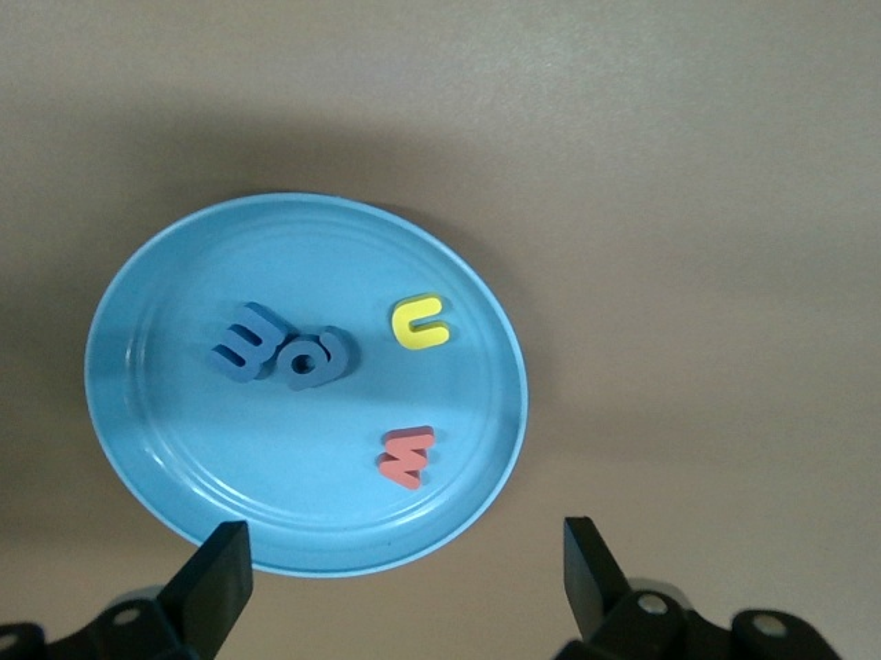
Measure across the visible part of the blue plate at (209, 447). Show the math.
Physical span ≈ 19.5 cm
Opposite edges: (102, 301), (512, 466)
Apparent span = √((512 − 102)² + (466 − 301)²) = 442 px
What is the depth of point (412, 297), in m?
0.243
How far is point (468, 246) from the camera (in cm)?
24.2
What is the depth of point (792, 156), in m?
0.230
